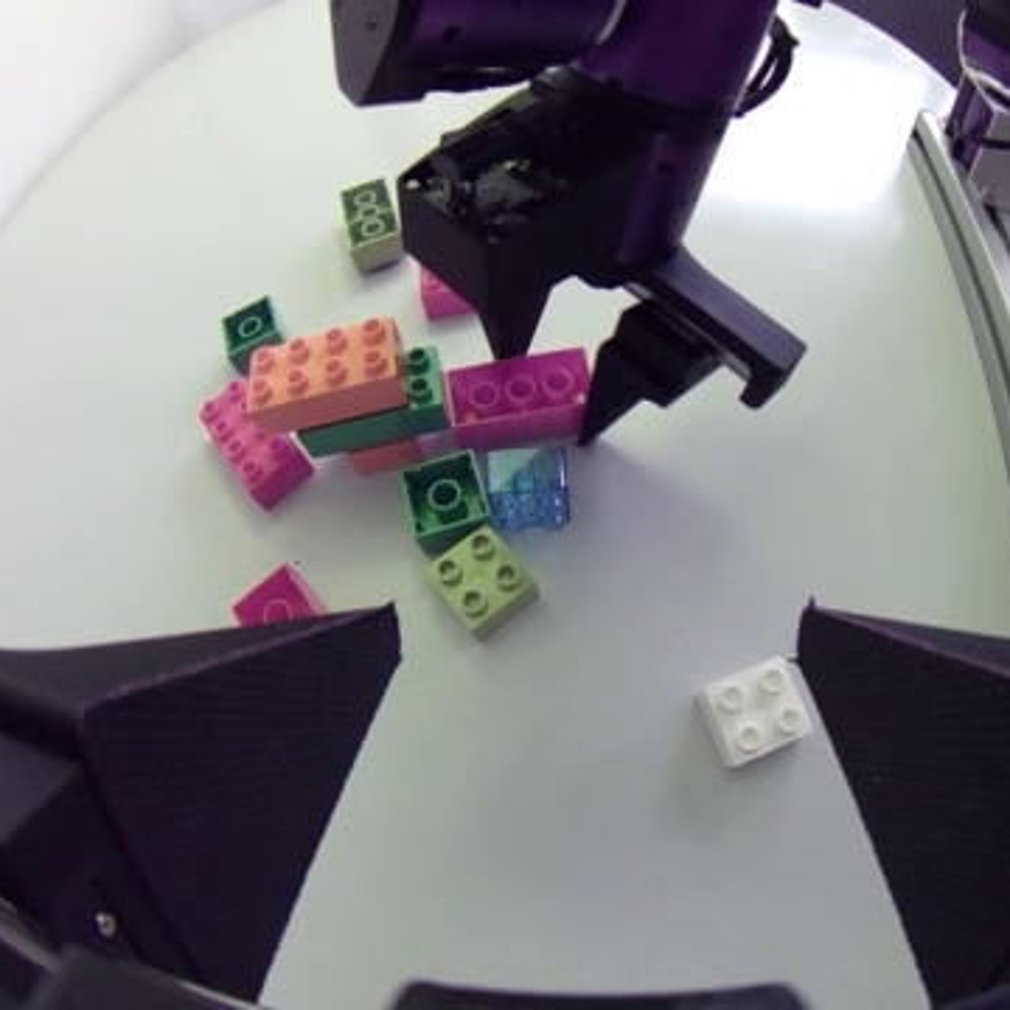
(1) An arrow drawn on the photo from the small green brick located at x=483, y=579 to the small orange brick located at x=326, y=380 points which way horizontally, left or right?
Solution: left
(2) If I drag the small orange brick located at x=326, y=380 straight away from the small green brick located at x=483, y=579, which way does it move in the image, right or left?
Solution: left
